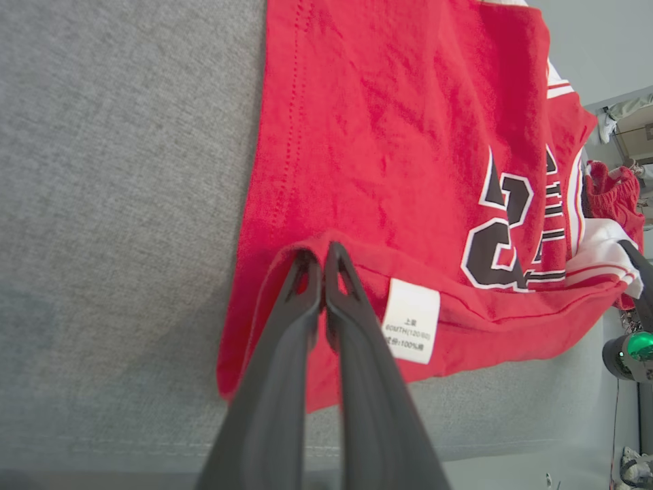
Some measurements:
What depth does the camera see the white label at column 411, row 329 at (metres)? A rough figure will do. I'd say 0.14 m.
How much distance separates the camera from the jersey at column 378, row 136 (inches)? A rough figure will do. About 6 in.
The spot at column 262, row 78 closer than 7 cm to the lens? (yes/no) No
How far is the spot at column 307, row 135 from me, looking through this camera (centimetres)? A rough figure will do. Close to 13 cm.
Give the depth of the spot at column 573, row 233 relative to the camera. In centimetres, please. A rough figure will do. Roughly 31 cm.
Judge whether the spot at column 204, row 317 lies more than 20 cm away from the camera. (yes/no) No
